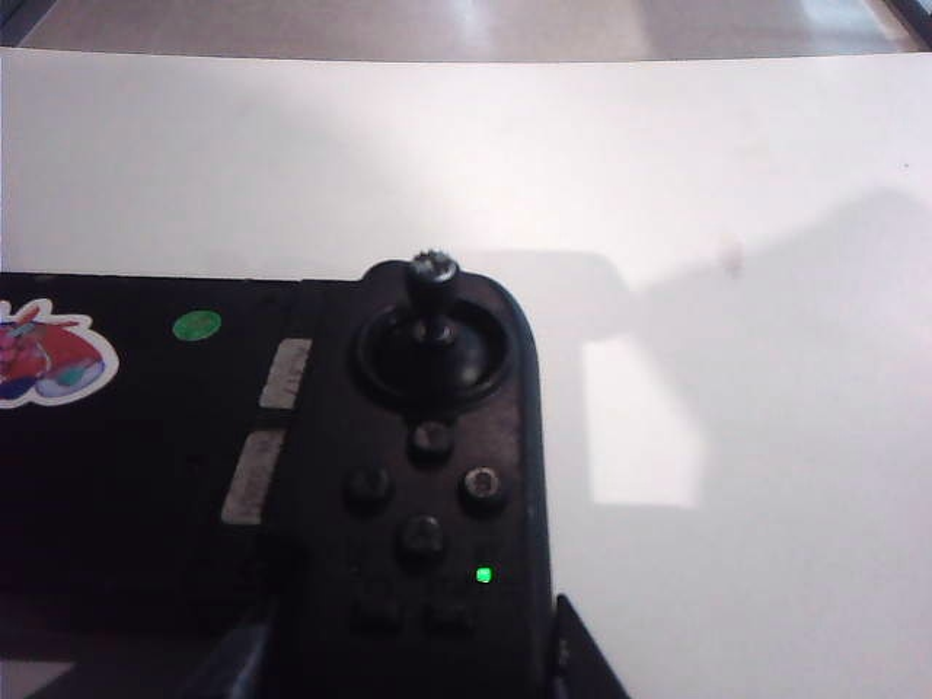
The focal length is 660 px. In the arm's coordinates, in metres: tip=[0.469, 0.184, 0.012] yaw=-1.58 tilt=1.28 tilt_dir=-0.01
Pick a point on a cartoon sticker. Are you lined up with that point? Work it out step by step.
Cartoon sticker: at (56, 360)
Spot straight below the gripper: (412, 605)
Offset right in the picture ≈ -0.081 m
Offset up in the picture ≈ 0.054 m
Picture right, in the arm's axes = (cos(yaw), sin(yaw)) = (cos(-1.58), sin(-1.58)) = (-0.009, -1.000)
Picture up, in the arm's axes = (-sin(yaw), cos(yaw)) = (1.000, -0.009)
Move = offset right · picture right + offset up · picture up = -0.081 · (-0.009, -1.000) + 0.054 · (1.000, -0.009) = (0.055, 0.081) m
Target = tip + move = (0.469, 0.184) + (0.055, 0.081) = (0.524, 0.265) m
Distance to move = √(0.055² + 0.081²) = 0.098 m
Lined up (within 0.02 m)? 0.098 ≥ 0.02, so no
